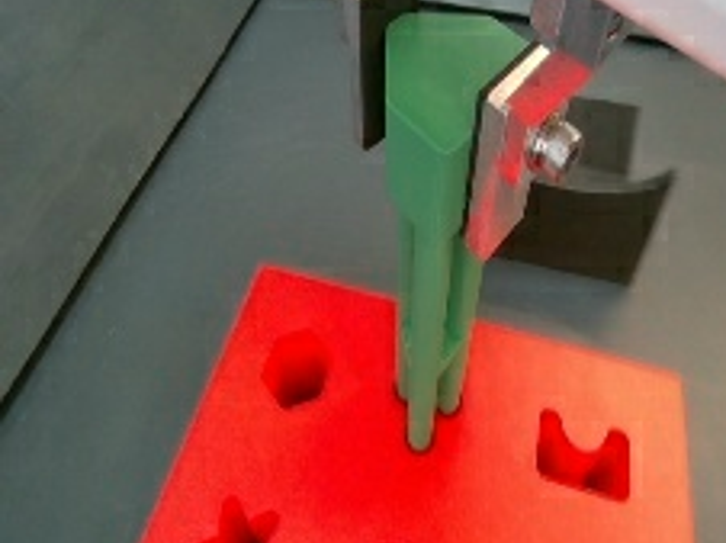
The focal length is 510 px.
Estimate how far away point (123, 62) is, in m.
0.40
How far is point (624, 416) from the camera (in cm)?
24.1
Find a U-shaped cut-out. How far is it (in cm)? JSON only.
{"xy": [605, 470], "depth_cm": 25.0}
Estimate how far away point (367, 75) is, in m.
0.13
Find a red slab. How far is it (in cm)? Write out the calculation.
Location: (547, 518)
Edges: (171, 473), (685, 473)
Apparent size = 685 - 171 = 514 px
True size ~ 23.5 cm
Distance from the camera = focal length * true size / apparent size = 510 * 23.5 / 514 = 23.3 cm
